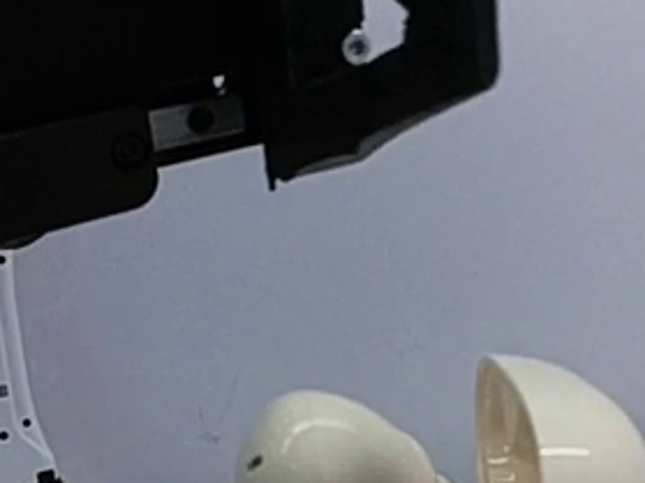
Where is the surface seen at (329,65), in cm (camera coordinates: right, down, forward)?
(0.1, -3.2, 14.5)

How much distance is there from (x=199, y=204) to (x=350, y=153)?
62.1 cm

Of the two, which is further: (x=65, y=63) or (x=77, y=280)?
(x=77, y=280)

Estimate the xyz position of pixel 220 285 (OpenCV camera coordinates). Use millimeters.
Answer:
(-96, 41, 750)

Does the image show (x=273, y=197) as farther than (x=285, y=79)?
Yes

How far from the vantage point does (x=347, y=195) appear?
76.2 cm

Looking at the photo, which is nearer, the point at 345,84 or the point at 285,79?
the point at 345,84

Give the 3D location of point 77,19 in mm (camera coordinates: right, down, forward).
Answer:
(-48, -43, 145)

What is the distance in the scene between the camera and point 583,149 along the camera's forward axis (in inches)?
31.58

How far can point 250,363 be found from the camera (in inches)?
30.06

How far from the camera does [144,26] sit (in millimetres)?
152

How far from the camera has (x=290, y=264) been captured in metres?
0.760

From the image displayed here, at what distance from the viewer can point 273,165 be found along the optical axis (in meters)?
0.157

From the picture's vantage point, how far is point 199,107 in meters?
0.164

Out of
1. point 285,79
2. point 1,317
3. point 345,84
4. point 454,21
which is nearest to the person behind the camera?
point 454,21

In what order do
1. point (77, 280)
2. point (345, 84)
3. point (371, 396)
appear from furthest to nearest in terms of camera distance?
1. point (371, 396)
2. point (77, 280)
3. point (345, 84)

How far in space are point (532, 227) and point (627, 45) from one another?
228mm

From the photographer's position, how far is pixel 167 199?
732mm

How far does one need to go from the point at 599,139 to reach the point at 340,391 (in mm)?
377

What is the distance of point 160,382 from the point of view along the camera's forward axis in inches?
29.54

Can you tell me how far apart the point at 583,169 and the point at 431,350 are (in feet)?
0.814

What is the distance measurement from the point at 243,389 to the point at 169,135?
62.8 centimetres

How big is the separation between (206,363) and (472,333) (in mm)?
269
